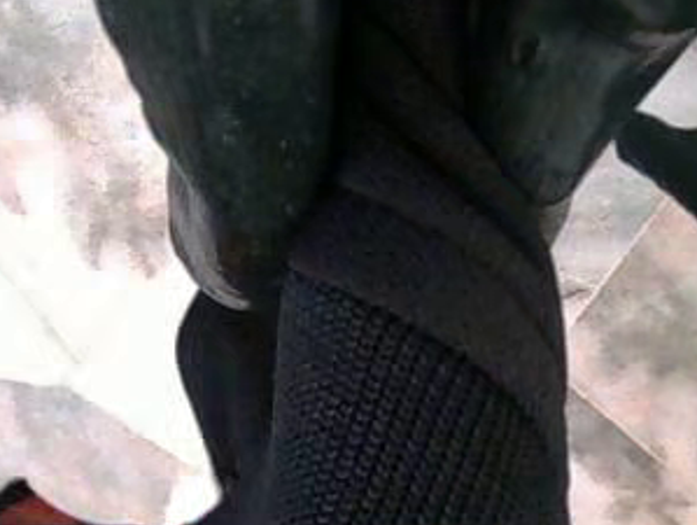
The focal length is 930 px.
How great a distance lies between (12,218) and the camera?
2.750ft

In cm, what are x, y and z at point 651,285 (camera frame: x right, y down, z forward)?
(29.2, 2.3, 89.3)

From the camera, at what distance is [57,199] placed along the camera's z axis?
832mm

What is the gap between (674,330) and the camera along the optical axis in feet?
3.00

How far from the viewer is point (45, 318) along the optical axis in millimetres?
882

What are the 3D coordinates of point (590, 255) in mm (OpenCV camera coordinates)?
(229, -6, 880)

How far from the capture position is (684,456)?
0.98 meters

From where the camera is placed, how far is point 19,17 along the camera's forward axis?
30.18 inches

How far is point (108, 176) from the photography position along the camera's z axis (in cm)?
82.4

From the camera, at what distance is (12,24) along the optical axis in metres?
0.77

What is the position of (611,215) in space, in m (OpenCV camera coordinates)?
(0.244, -0.042, 0.865)

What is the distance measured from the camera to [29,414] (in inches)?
36.48
